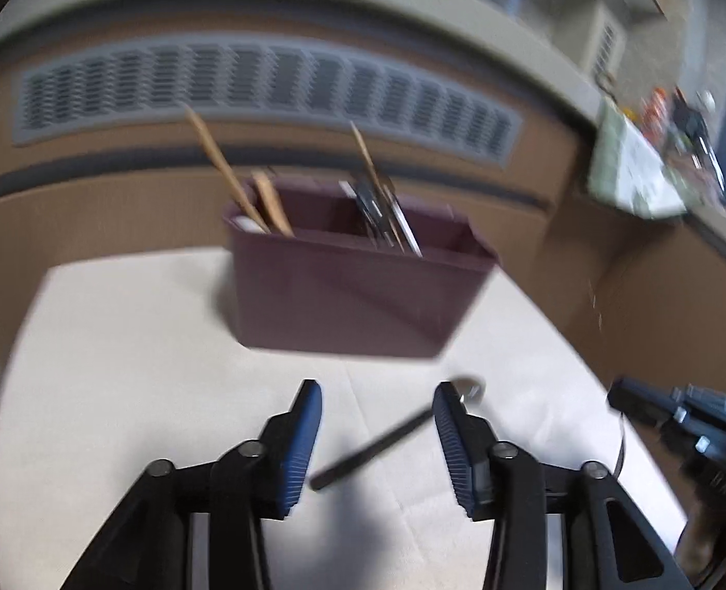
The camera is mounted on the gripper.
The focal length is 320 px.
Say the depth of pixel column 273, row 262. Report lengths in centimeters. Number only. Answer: 18.2
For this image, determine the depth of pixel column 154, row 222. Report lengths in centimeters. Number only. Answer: 26.9
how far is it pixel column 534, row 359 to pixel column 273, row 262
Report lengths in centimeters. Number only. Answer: 27.7
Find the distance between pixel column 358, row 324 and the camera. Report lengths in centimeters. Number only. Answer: 22.4
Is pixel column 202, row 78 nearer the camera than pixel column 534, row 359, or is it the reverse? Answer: pixel column 202, row 78
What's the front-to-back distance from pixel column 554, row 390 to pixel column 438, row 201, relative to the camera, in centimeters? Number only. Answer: 11.4
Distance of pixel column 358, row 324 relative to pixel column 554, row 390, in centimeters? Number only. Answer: 21.4
